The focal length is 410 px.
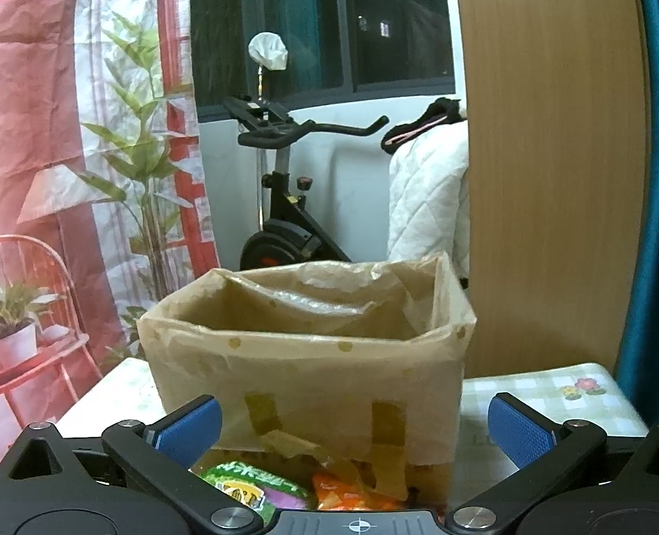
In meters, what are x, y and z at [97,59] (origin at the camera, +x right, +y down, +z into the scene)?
(-0.659, -0.596, 0.918)

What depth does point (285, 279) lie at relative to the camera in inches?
20.67

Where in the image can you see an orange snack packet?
(352, 495)

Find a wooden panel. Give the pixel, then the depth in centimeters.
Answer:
[545,136], 58.0 centimeters

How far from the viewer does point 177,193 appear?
1219 millimetres

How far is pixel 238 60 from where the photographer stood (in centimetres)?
182.7

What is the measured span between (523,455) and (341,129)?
4.978 feet

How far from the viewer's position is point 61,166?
0.912 m

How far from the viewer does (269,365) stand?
0.327 m

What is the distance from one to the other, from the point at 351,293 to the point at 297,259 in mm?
987

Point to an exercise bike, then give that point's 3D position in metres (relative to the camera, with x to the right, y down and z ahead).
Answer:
(286, 192), at (-0.158, -0.274, 1.473)

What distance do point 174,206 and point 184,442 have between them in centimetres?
122.7

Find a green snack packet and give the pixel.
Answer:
(247, 484)

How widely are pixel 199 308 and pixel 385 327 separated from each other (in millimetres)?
228

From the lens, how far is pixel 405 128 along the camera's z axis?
3.702ft

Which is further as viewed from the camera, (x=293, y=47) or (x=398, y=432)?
(x=293, y=47)

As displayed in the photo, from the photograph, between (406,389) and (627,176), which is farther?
(627,176)

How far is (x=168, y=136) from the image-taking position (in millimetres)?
1156

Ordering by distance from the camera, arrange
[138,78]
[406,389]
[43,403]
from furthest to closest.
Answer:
[138,78]
[43,403]
[406,389]

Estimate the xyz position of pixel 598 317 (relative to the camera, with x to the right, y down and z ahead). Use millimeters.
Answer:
(471, 79, 609)

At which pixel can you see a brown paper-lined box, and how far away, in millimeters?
[308,357], 315 millimeters

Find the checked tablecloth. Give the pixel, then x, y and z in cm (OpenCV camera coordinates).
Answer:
(539, 395), at (31.6, 19.0, 54.1)

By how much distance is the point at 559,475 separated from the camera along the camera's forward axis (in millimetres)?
61
